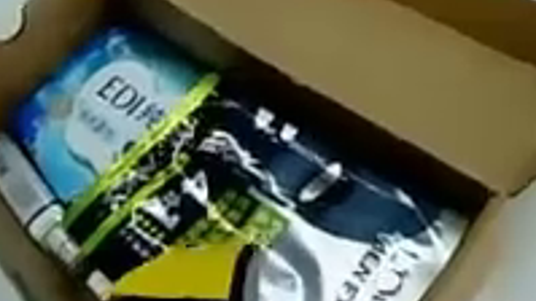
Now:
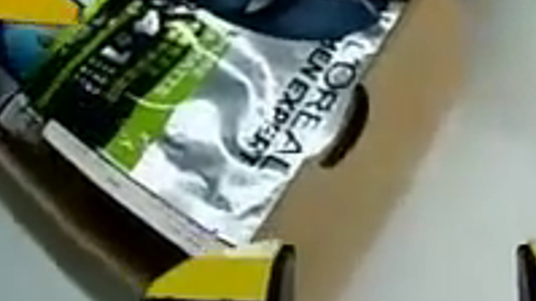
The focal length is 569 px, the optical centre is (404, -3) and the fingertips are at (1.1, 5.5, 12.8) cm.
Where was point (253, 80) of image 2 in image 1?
[304, 275]
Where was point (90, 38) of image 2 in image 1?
[135, 189]
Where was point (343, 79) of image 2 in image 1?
[392, 286]
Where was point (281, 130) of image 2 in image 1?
out of view
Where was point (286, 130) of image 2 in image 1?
out of view
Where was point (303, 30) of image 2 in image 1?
[356, 230]
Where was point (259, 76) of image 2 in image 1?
[311, 271]
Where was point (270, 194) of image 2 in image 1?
out of view
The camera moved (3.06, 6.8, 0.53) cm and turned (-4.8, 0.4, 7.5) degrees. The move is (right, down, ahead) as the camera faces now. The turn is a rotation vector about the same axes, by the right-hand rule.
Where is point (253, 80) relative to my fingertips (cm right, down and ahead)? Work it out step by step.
In image 1: (304, 275)
Lens distortion: too large to triangulate
Depth ≈ 21.2 cm
Right of the camera ≈ -5.8 cm
Down from the camera ≈ 3.2 cm
From the fingertips = (right, down, depth) - fingertips = (-5.8, 3.2, 21.2) - (1.1, 5.5, 12.8) = (-6.9, -2.3, 8.4) cm
Between the fingers? no
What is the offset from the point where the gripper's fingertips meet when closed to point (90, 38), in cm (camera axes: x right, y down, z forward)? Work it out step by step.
In image 1: (135, 189)
Lens distortion: too large to triangulate
Depth ≈ 23.8 cm
Right of the camera ≈ -14.8 cm
Down from the camera ≈ 1.9 cm
From the fingertips = (right, down, depth) - fingertips = (-14.8, 1.9, 23.8) - (1.1, 5.5, 12.8) = (-15.9, -3.6, 11.0) cm
Between the fingers? no
